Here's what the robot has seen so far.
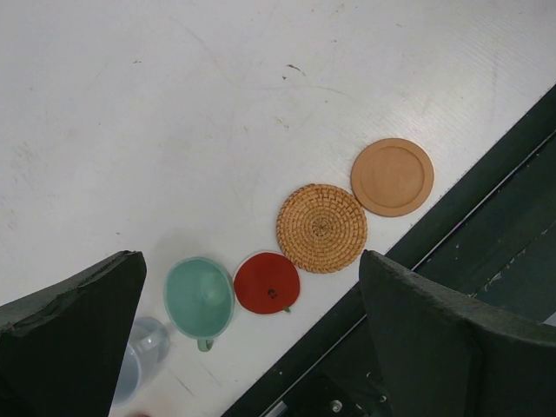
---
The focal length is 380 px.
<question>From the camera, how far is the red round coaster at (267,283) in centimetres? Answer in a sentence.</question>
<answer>That's 47.5 cm.</answer>
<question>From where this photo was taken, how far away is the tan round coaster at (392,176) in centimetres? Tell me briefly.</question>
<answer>Approximately 44.3 cm.</answer>
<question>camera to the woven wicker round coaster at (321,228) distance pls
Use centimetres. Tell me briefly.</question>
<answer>45.9 cm, roughly.</answer>
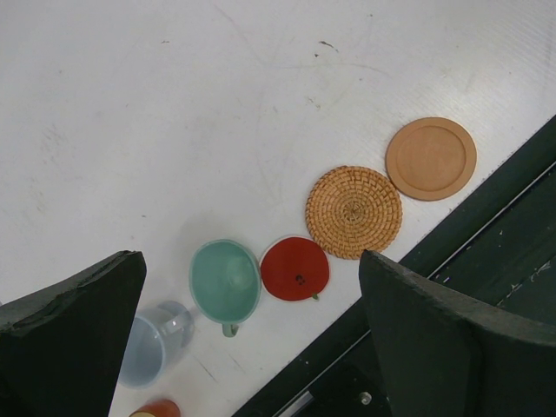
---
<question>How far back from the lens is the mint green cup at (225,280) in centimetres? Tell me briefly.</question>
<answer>47.0 cm from the camera.</answer>
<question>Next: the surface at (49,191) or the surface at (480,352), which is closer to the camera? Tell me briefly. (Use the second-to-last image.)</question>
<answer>Should be the surface at (480,352).</answer>
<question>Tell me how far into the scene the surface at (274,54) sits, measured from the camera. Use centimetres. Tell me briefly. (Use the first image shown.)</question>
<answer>Estimated at 47.1 cm.</answer>
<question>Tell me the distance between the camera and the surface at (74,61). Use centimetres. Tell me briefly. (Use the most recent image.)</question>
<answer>About 53.3 cm from the camera.</answer>
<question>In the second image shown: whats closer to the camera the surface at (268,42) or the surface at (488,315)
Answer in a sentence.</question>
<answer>The surface at (488,315) is the nearer one.</answer>
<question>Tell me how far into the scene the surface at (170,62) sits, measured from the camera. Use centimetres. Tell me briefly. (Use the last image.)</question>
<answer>Somewhere near 49.5 cm.</answer>
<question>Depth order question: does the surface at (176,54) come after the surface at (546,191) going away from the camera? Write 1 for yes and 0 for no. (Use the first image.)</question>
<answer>1</answer>
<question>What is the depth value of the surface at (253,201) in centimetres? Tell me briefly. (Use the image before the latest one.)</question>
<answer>Around 47.8 cm.</answer>
